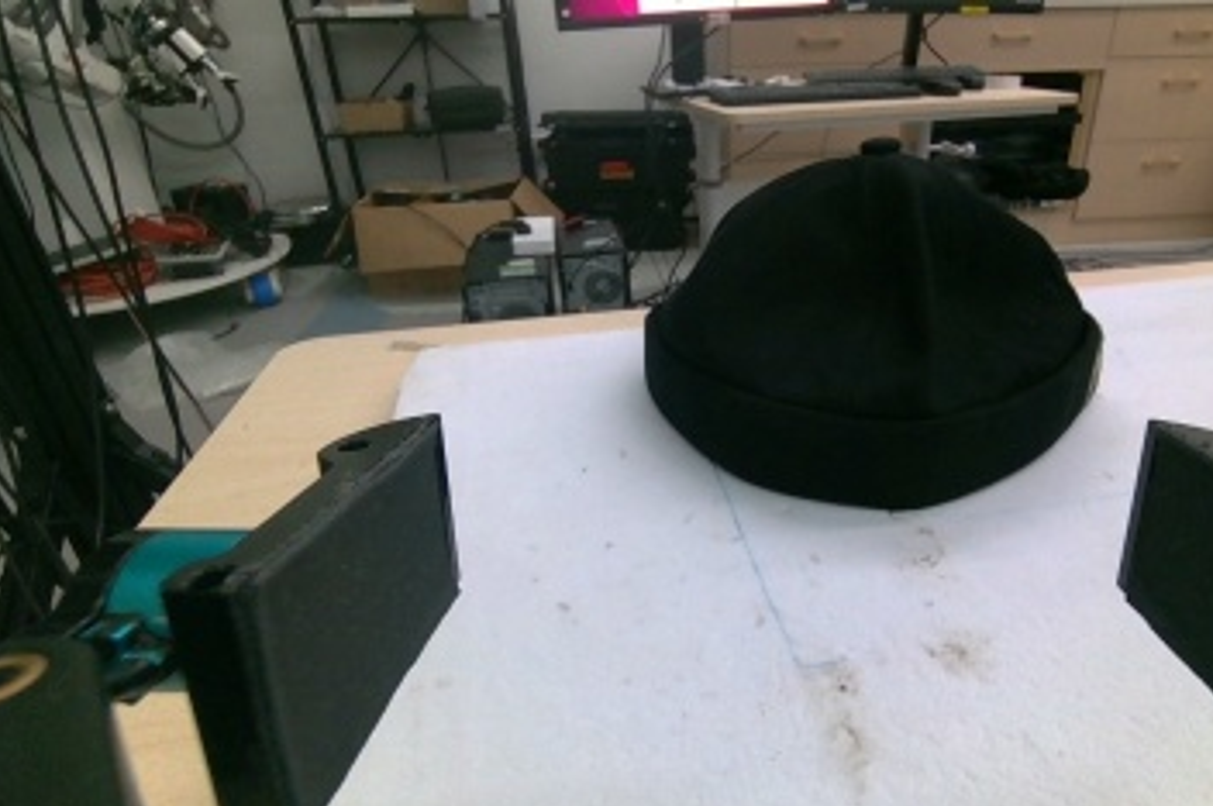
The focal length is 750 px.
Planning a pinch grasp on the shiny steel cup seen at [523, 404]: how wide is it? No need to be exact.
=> not in this picture
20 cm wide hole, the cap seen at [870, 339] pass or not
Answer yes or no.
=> yes
